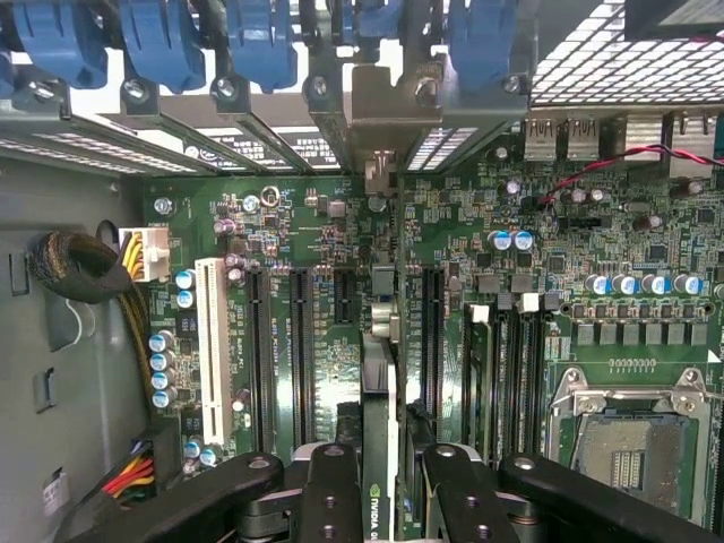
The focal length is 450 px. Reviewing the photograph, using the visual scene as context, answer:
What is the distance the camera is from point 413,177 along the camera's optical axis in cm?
20.4

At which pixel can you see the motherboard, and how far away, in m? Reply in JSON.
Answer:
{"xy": [307, 226], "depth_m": 0.207}

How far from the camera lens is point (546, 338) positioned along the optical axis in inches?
8.25

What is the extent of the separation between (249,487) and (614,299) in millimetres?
186

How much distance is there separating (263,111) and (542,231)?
0.148 meters

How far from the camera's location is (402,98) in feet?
0.317

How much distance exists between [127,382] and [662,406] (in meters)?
0.253

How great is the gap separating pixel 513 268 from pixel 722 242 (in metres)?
0.097

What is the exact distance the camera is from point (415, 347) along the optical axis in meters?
0.210

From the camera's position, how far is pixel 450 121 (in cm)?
10.4

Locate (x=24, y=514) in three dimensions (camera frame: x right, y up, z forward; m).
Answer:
(-0.113, -0.080, 0.148)

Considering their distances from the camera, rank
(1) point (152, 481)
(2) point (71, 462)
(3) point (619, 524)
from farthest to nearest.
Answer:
(1) point (152, 481) > (2) point (71, 462) > (3) point (619, 524)

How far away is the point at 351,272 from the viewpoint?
0.207 meters

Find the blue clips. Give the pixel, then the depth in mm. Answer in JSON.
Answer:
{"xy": [266, 46], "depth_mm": 83}

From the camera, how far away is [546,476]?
0.308 ft

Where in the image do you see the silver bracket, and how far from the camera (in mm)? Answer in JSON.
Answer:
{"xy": [385, 108], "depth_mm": 97}

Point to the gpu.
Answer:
(381, 341)

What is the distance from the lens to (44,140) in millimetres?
120

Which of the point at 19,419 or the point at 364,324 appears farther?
the point at 364,324

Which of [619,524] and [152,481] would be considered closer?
[619,524]

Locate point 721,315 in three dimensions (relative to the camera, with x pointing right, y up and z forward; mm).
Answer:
(168, -18, 206)
